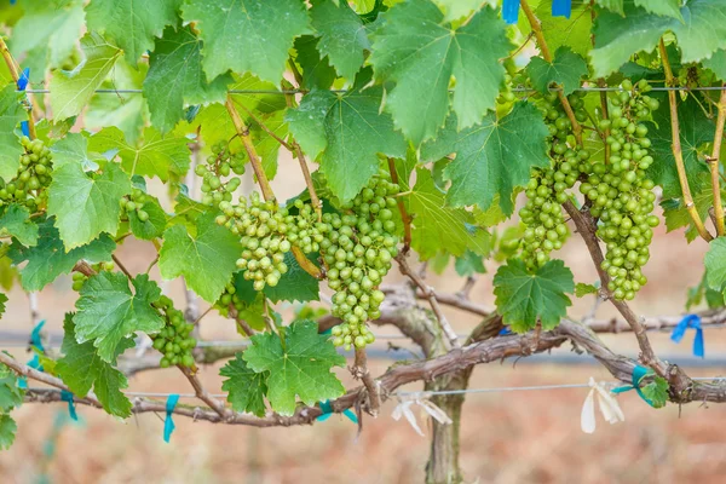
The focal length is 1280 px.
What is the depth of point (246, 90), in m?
1.26
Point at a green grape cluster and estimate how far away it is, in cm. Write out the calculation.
Location: (626, 191)
Edges: (621, 298), (628, 80)
Size in the image = √((628 - 621)² + (298 - 80)²) = 218 px
Real size ≈ 19.8 cm
Distance from the camera = focal length × real size / size in the image = 1280 × 19.8 / 218 = 116.3 cm
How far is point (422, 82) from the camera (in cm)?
106.6
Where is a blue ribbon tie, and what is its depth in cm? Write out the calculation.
Location: (168, 418)
Edges: (166, 442), (173, 393)
Size in the image = √((173 - 166)² + (442 - 393)²) = 49 px
Real size ≈ 5.7 cm
Distance from the camera = focal length × real size / size in the image = 1280 × 5.7 / 49 = 148.9 cm
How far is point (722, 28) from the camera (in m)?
1.05
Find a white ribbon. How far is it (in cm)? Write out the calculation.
Location: (604, 405)
Edges: (592, 432), (605, 390)
Size in the image = √((605 - 592)² + (432 - 390)²) = 44 px
Real size ≈ 4.7 cm
Distance from the camera = focal length × real size / size in the image = 1280 × 4.7 / 44 = 136.7 cm
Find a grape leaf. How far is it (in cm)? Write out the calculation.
Location: (491, 156)
Edges: (448, 179), (546, 126)
Size in the image = √((546 - 448)² + (179 - 126)²) = 111 px
Real size ≈ 10.1 cm
Distance from the camera = focal length × real size / size in the image = 1280 × 10.1 / 111 = 116.5 cm
